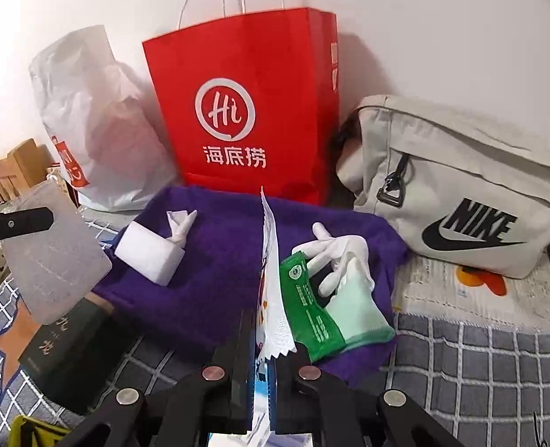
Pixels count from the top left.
Which object lies further away from the lens, the white-and-mint glove at x=349, y=280 or the pouch at x=53, y=253?
the white-and-mint glove
Is the red paper bag at x=250, y=110 less than 24 centimeters away from where the picture was taken? Answer yes or no.
no
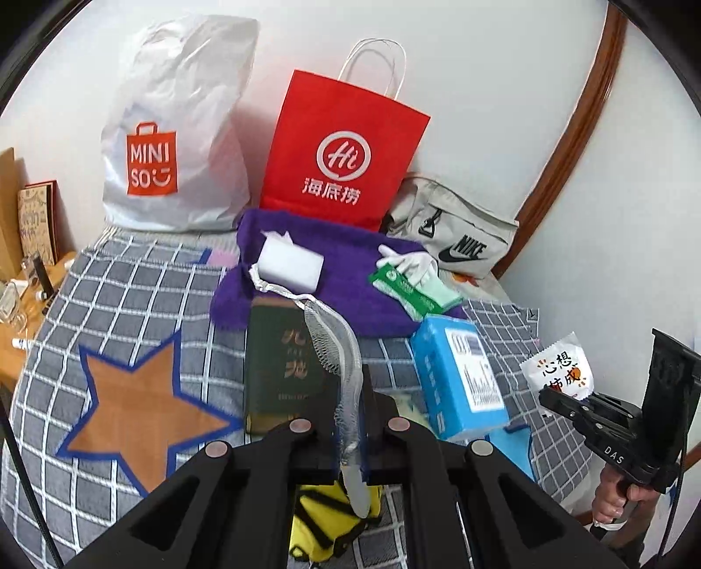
Which object lies further away from the lens, the surface at x=344, y=494 or the checked bedspread at x=131, y=280?
the checked bedspread at x=131, y=280
Is the surface at x=494, y=231 less than 96 centimeters away from where the picture was taken? Answer yes or no.
yes
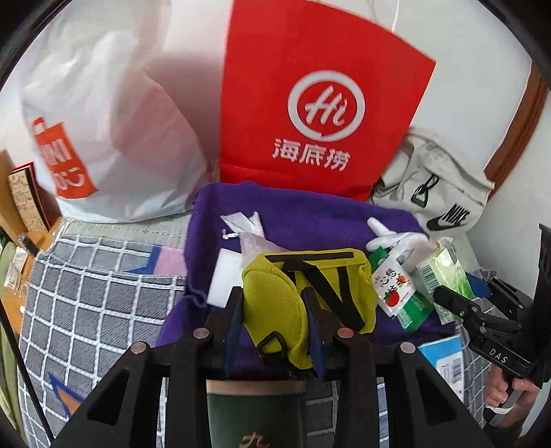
Which object lies further away from the lens, the white plastic bag at x=103, y=138 or the purple towel at x=303, y=210?
the purple towel
Is the red paper bag at x=320, y=103 less than 10 centimeters away from where the picture was taken? Answer yes or no.
no
